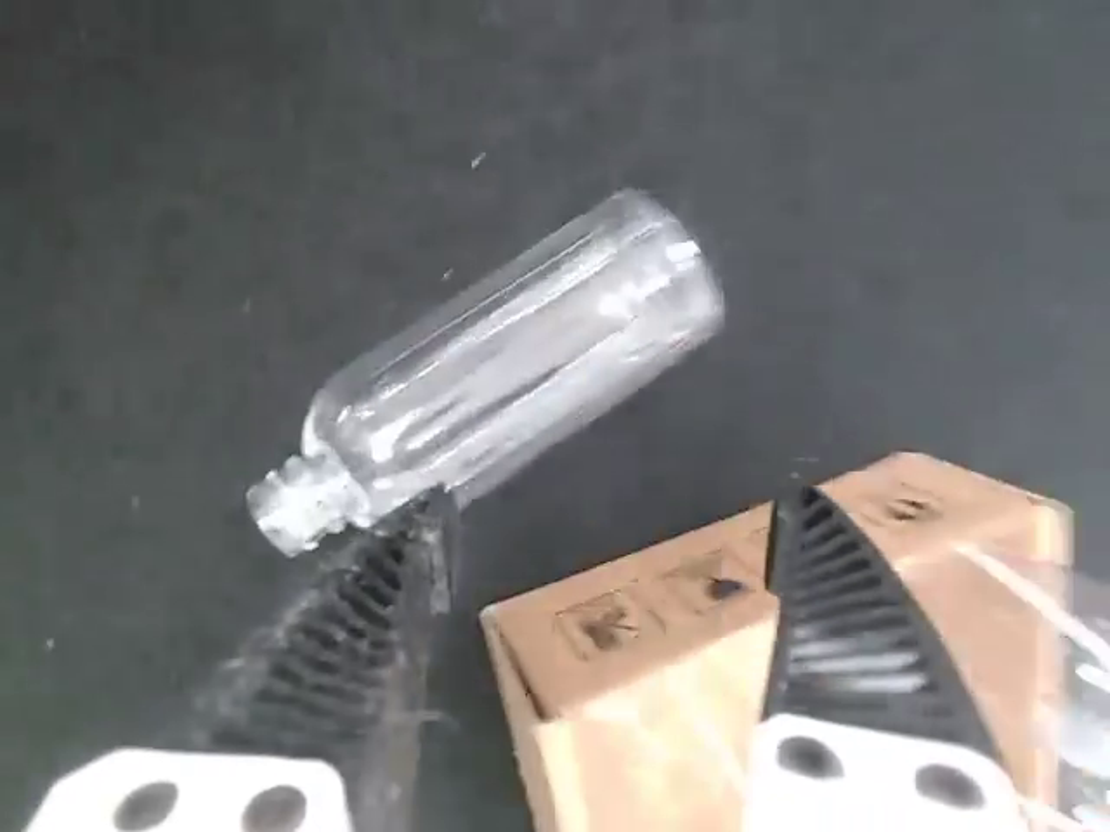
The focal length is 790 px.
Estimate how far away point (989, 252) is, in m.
0.239
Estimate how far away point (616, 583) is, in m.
0.211
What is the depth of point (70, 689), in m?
0.185
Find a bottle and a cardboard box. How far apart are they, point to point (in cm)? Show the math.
Bottle: at (460, 399), depth ~ 19.3 cm
Cardboard box: at (630, 666), depth ~ 17.8 cm
Offset across the image ~ 7.2 cm
Depth offset = 19.3 - 17.8 = 1.5 cm
Total distance = sqrt(offset across the image**2 + depth offset**2) = sqrt(7.2**2 + 1.5**2) = 7.4 cm
